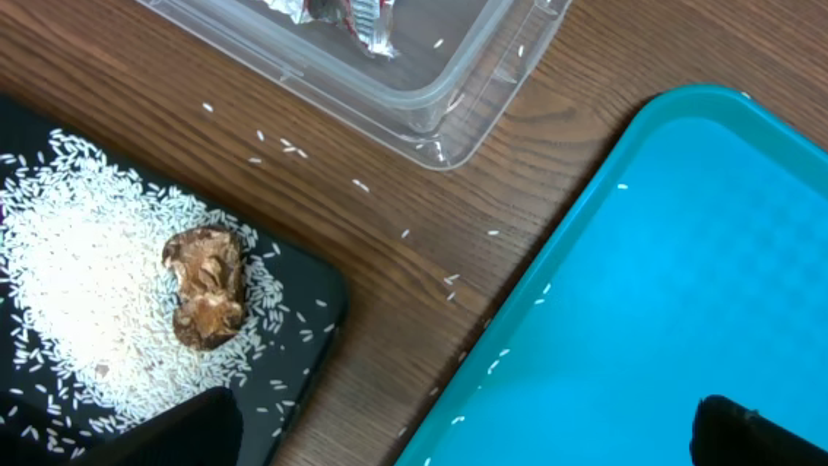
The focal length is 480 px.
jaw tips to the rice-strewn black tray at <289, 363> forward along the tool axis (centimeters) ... 14.3
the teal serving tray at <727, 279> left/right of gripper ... right
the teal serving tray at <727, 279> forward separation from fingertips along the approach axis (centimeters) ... 17.3
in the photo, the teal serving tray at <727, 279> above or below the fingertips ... above
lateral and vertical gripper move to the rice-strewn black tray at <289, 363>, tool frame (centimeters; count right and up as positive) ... (-10.2, -10.7)
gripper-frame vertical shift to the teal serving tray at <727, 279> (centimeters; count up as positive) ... -6.9
